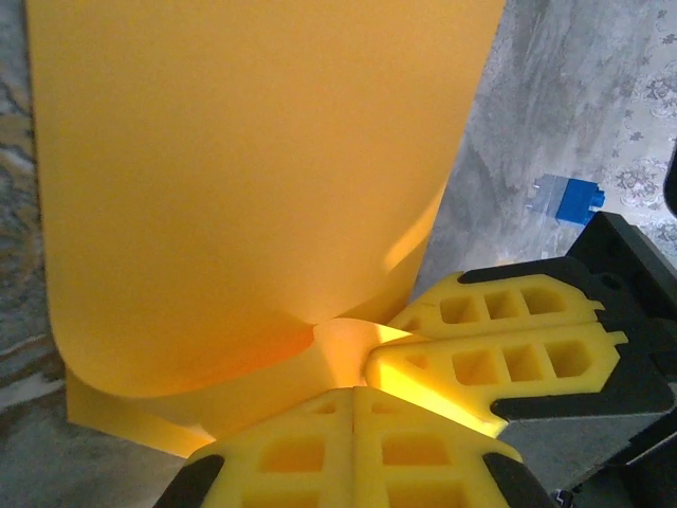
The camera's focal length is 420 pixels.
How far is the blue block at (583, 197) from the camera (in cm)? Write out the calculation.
Physical size ≈ 3.0 cm
Endpoints: (574, 222), (589, 182)
Size in pixels = √((589 - 574)² + (222 - 182)²) = 43 px
Depth = focal length · physical size / size in pixels = 420 · 3.0 / 43 = 29.3 cm
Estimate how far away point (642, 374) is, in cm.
9.8
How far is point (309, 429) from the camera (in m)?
0.071
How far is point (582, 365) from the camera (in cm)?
10.4
